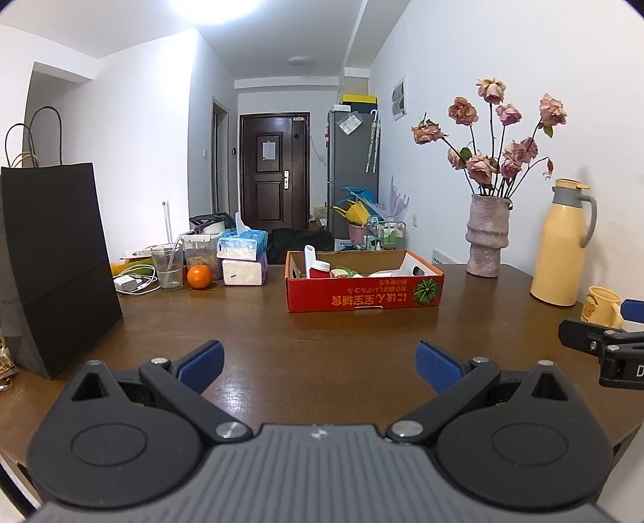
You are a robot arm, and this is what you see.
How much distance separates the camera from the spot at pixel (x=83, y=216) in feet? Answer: Approx. 1.4 feet.
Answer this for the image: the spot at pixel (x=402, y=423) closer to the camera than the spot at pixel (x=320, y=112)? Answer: Yes.
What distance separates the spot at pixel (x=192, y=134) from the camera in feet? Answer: Approx. 8.9 feet.
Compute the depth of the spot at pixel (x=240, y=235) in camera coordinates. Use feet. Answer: Approx. 2.4 feet.
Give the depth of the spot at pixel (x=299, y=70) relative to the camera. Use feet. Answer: Approx. 12.6 feet.
